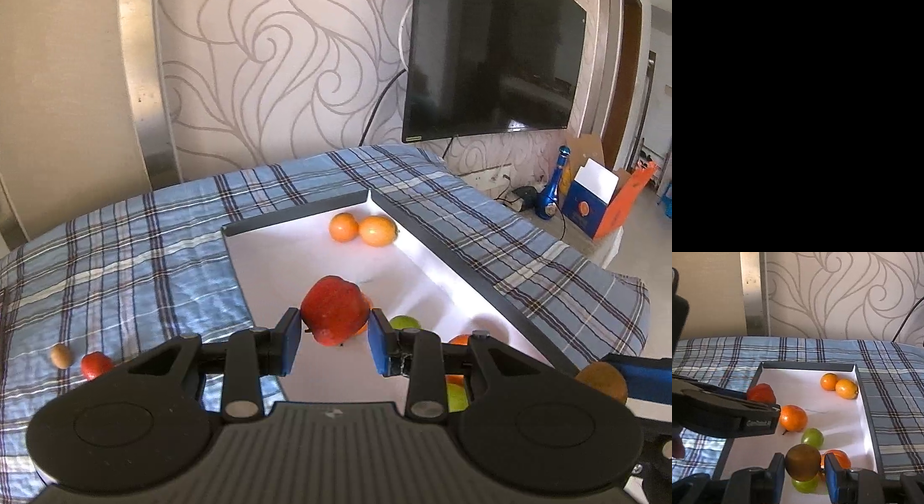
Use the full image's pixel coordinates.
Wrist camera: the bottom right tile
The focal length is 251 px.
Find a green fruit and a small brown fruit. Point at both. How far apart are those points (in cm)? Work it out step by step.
Green fruit: at (811, 437), depth ≈ 30.8 cm
Small brown fruit: at (802, 461), depth ≈ 13.7 cm
Gap across the image ≈ 1.8 cm
Depth gap = 30.8 − 13.7 = 17.1 cm
Distance = √(gap across the image² + depth gap²) = √(1.8² + 17.1²) = 17.2 cm
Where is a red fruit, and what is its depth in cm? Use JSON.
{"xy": [762, 393], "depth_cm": 26.8}
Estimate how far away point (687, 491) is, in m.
0.07
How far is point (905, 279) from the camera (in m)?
0.61
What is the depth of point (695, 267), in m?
0.57
